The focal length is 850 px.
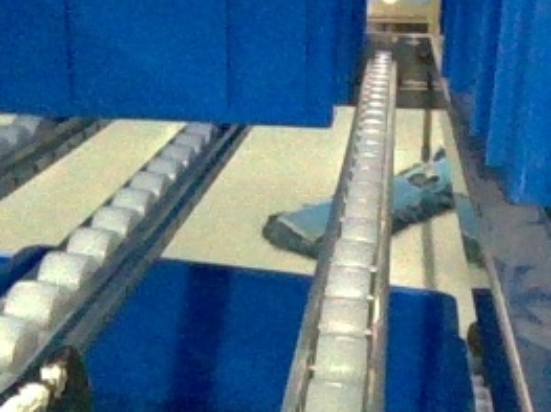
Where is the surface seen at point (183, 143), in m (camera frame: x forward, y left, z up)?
(0.675, 0.071, 0.050)

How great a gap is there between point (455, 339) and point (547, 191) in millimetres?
478

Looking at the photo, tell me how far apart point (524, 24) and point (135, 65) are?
375mm

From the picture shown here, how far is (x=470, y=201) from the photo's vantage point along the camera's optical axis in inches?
18.19

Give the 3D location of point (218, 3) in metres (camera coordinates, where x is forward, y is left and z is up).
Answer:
(0.681, 0.044, 0.164)

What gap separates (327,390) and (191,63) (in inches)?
16.70

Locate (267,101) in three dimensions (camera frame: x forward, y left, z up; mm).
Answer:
(709, 5, 88)

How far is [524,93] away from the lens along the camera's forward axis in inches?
16.76

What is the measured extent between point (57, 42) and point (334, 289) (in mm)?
393

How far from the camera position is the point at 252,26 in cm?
68.6

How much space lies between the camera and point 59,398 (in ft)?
0.307

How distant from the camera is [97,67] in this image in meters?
0.713

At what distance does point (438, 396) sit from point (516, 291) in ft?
1.895

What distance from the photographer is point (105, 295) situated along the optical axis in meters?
0.470

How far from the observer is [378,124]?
740 mm

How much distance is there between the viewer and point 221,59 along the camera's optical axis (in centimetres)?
69.8

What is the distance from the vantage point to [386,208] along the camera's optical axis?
563 millimetres
